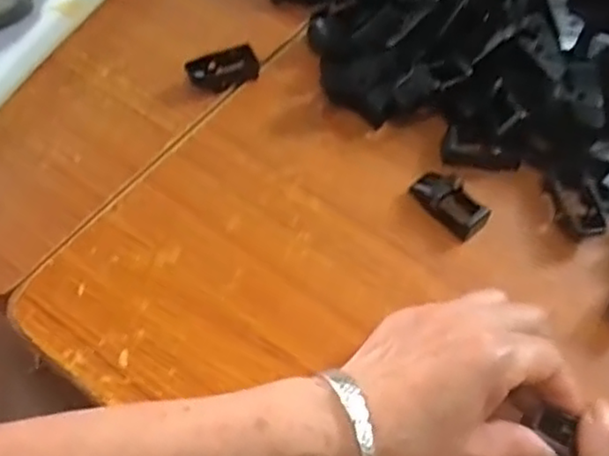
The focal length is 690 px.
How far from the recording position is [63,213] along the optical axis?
42.7cm

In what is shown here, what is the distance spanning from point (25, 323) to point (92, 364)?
5.1 centimetres

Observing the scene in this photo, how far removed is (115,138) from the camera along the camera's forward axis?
0.46m

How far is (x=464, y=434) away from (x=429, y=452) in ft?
0.06

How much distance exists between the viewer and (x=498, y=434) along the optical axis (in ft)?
1.11

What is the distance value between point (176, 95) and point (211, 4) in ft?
0.30

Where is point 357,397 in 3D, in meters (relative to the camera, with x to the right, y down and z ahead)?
(0.024, 0.078, 0.318)

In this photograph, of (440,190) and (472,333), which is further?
(440,190)

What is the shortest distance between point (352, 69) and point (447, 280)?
0.15 m

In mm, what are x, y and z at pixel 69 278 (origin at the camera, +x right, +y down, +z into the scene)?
(-141, 30, 406)

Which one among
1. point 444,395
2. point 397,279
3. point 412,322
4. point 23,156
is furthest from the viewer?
point 23,156

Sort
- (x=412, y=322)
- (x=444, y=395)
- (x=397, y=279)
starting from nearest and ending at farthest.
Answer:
(x=444, y=395) < (x=412, y=322) < (x=397, y=279)

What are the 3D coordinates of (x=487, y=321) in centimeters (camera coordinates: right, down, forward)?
(9.0, 4.6, 34.1)

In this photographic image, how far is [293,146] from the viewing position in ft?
1.51

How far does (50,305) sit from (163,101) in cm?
16.6

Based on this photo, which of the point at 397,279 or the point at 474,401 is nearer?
the point at 474,401

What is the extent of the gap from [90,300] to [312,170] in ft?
0.54

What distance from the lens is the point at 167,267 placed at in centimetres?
41.5

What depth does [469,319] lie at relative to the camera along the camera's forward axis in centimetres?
34.1

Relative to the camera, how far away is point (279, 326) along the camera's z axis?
0.40 metres

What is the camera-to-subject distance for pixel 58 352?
0.38 meters

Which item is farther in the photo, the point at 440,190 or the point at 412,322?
the point at 440,190

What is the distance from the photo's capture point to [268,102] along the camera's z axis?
0.48 m
